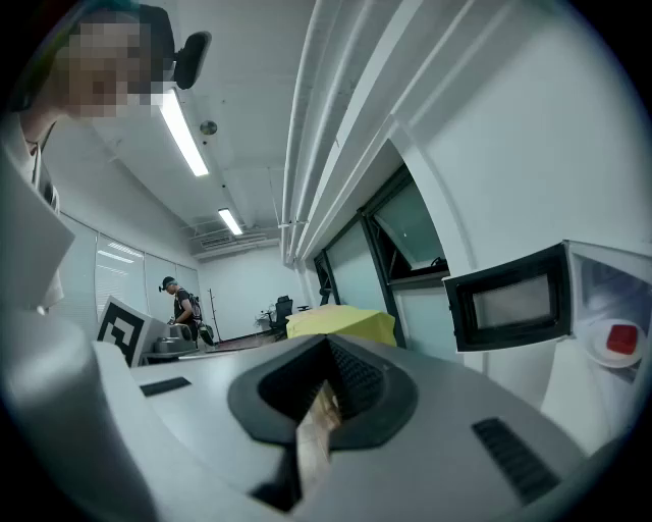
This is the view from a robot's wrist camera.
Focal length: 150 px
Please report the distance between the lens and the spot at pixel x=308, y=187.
~1.24 m
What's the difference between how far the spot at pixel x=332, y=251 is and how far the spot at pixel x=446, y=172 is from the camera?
~1.92 m
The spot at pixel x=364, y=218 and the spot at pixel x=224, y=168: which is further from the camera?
the spot at pixel x=224, y=168
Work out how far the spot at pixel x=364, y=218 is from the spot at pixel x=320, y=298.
~2.04 m
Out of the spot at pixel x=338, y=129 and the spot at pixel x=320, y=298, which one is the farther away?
the spot at pixel x=320, y=298
